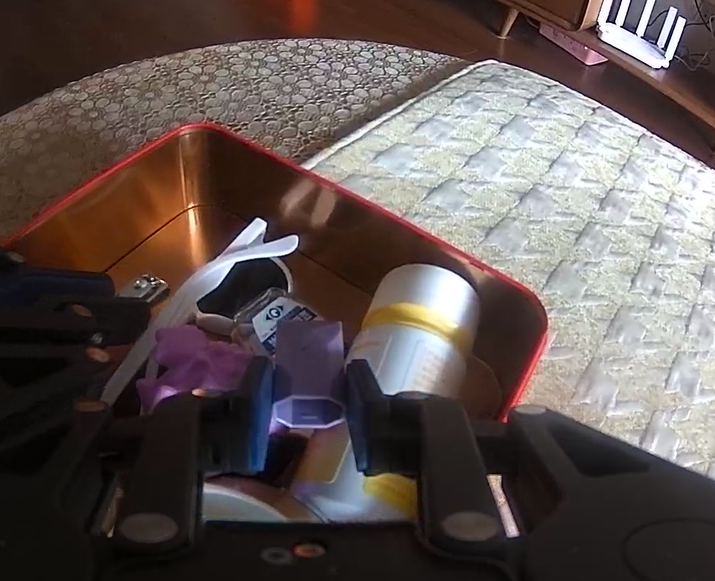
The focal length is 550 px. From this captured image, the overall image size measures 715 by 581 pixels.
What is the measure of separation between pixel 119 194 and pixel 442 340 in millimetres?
150

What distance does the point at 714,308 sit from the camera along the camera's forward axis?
29.2 centimetres

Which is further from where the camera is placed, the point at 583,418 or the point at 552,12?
the point at 552,12

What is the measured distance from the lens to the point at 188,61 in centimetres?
40.3

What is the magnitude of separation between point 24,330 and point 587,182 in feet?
1.127

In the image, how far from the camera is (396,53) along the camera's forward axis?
0.448 m

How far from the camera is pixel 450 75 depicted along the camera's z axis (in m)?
0.430

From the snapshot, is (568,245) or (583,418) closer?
(583,418)

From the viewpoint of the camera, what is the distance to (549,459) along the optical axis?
0.077 meters

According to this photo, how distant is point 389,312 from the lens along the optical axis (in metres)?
0.200

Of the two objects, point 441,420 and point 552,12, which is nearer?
point 441,420

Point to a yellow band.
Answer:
[422, 323]

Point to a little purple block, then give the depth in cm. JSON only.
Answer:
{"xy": [308, 367], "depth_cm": 14.0}

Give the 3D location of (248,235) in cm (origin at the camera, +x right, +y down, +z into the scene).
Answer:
(-5.0, -2.5, 24.5)

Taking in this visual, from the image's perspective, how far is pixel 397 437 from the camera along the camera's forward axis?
0.103 metres

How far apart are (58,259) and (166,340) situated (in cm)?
7.5

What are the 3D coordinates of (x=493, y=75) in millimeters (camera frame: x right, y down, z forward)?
(114, -172, 412)

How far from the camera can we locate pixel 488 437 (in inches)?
3.67

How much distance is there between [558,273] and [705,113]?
1.346 m
